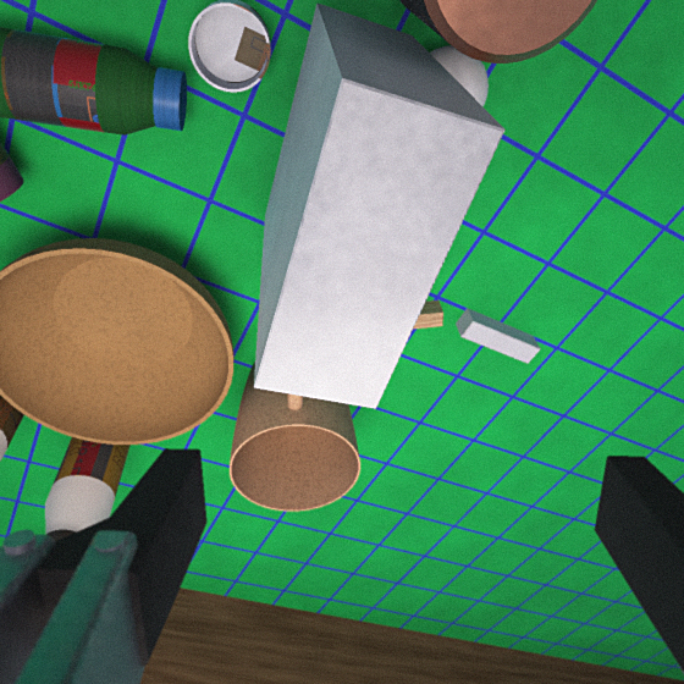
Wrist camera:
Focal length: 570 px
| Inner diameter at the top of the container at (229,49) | 3.9 centimeters |
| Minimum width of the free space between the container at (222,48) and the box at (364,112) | 1.8 centimeters |
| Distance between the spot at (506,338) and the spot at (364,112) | 28.8 centimeters |
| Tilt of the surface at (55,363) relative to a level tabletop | 46 degrees |
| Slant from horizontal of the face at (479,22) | 0 degrees |
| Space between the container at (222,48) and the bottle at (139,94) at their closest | 0.6 centimeters |
